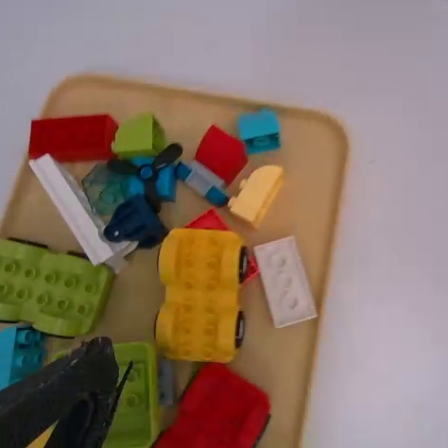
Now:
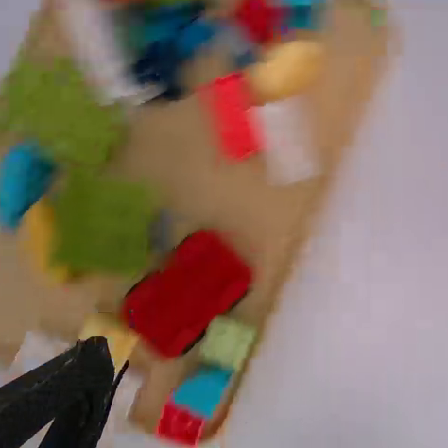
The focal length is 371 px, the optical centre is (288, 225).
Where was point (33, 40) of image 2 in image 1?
[11, 217]
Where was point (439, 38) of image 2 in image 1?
[386, 134]
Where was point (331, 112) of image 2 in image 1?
[307, 222]
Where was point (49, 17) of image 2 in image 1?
[25, 193]
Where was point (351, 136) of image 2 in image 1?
[331, 240]
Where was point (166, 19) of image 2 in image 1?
[136, 174]
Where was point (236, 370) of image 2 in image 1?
out of view
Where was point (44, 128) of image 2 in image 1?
[31, 303]
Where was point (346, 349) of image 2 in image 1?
out of view
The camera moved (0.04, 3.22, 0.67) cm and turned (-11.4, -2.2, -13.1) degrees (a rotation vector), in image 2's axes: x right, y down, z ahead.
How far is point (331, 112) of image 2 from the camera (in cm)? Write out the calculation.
Match in image 1: (307, 222)
Lens distortion: small
Without the rotation = (307, 222) rotated by (11.4, 2.2, 13.1) degrees = (331, 154)
Shift in y = 154 - 112 = 42 px
Pixels from centre = 154 - 225 = -71 px
Depth = (focal length × move down - pixels from centre × move ahead) / shift = (371 × 3.22 - (-71) × 0.67) / 42 = (1194.62 - (-47.57)) / 42 = 1242.19 / 42 = 29.6 cm
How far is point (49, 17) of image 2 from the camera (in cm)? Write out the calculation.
Match in image 1: (25, 193)
Lens distortion: small
Without the rotation = (25, 193) rotated by (11.4, 2.2, 13.1) degrees = (55, 59)
Shift in y = 59 - 17 = 42 px
Pixels from centre = 59 - 225 = -166 px
Depth = (focal length × move down - pixels from centre × move ahead) / shift = (371 × 3.22 - (-166) × 0.67) / 42 = (1194.62 - (-111.22)) / 42 = 1305.84 / 42 = 31.1 cm
